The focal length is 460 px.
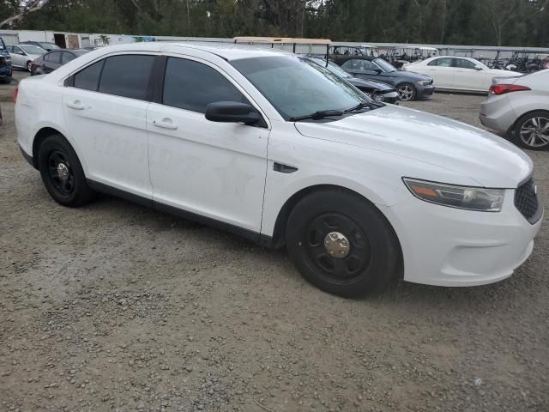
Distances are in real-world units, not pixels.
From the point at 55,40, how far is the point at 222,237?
38427 mm

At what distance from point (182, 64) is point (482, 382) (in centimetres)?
307

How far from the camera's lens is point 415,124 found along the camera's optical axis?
3.45 m

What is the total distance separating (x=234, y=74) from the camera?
136 inches

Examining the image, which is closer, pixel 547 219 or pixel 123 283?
pixel 123 283

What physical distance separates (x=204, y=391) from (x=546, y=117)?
7685 millimetres

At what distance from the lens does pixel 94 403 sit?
230cm

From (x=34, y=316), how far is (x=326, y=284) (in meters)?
1.92

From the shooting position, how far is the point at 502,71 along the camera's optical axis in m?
17.0

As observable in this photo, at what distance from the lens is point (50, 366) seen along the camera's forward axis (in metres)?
2.54

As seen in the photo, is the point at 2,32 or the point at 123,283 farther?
the point at 2,32

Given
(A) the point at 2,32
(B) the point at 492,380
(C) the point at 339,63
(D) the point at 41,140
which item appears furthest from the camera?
(A) the point at 2,32

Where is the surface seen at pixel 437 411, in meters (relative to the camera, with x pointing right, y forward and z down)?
(0.82, 2.30, 1.02)

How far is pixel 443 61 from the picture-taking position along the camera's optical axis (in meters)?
17.9

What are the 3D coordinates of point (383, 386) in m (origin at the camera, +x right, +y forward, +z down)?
(0.58, 2.46, 0.96)

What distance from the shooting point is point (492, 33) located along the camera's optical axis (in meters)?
57.7

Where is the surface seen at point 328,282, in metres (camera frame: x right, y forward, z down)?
(0.38, 3.19, 0.53)

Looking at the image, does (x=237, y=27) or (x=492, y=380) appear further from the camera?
(x=237, y=27)

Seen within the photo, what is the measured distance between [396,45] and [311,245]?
36826mm

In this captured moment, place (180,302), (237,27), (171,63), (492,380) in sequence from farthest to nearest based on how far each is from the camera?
(237,27), (171,63), (180,302), (492,380)

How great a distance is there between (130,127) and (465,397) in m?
3.12

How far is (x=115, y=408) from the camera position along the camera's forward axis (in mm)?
2273

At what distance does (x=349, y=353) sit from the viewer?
8.86ft
